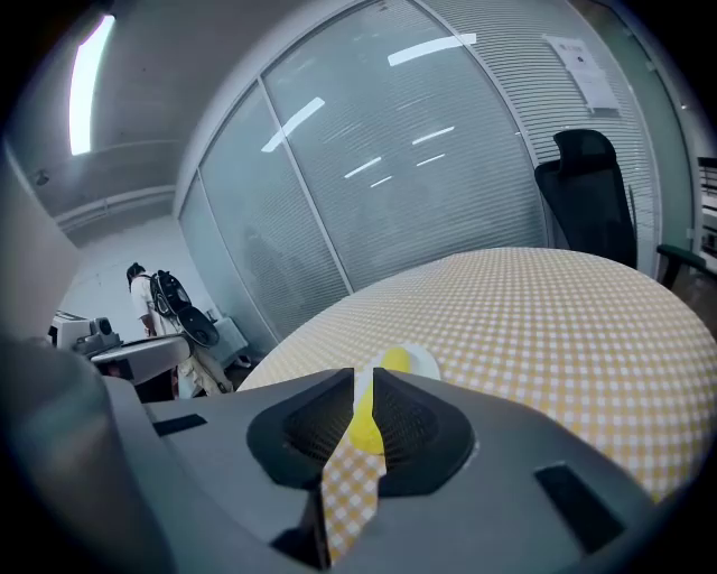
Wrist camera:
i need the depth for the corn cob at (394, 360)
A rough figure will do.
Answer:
Maybe 236 millimetres.
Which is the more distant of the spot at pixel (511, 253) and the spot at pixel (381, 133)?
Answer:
The farther one is the spot at pixel (381, 133).
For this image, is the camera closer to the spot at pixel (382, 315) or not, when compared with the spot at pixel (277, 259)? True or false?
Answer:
true
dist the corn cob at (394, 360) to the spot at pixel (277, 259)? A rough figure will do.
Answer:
Looks like 1126 millimetres.
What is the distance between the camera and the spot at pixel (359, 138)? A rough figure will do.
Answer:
Estimated at 651 millimetres.
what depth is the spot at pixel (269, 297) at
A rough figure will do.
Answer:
That's 1330 millimetres.
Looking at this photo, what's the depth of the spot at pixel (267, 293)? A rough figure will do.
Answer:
1317 millimetres, roughly.
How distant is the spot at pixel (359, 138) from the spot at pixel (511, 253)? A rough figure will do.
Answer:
Roughly 799 millimetres in a straight line.
